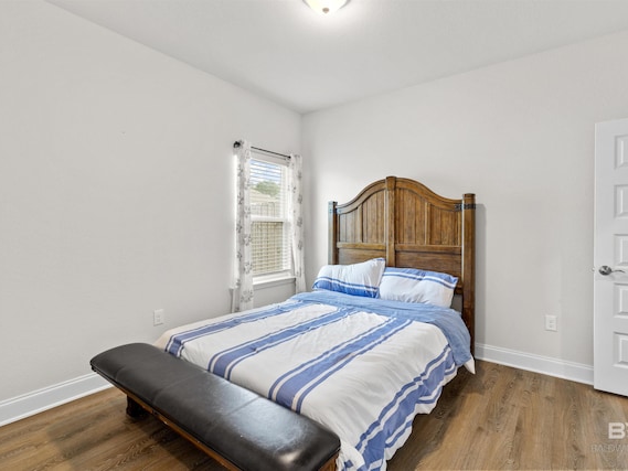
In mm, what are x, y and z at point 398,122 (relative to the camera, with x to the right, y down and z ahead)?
(885, -1165, 3532)

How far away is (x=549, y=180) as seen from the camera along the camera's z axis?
272 cm

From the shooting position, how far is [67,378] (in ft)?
8.12

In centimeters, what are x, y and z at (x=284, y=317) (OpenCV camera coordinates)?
(-22, 61, 258)

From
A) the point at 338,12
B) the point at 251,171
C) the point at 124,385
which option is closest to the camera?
the point at 124,385

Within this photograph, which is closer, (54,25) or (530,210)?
(54,25)

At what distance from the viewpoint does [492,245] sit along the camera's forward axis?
9.84ft

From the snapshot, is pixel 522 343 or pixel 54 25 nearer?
pixel 54 25

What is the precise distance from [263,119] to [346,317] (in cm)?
238

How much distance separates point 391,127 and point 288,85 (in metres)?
1.13

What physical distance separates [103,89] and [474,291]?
3.38 m

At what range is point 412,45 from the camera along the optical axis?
2.68m

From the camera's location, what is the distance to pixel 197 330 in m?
2.30

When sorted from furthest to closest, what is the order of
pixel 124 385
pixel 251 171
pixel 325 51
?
pixel 251 171 > pixel 325 51 > pixel 124 385

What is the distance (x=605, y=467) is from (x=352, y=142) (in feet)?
10.8

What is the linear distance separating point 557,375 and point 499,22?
2.72 metres

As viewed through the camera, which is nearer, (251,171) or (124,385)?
(124,385)

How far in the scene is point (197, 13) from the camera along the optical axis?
238 cm

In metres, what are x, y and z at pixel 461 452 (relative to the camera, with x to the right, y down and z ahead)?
(0.79, 1.15, 1.79)

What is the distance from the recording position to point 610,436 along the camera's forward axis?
6.23 ft

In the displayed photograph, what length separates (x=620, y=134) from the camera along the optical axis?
91.3 inches

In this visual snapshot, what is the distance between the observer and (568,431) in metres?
1.94

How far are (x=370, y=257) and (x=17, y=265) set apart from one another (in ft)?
9.31
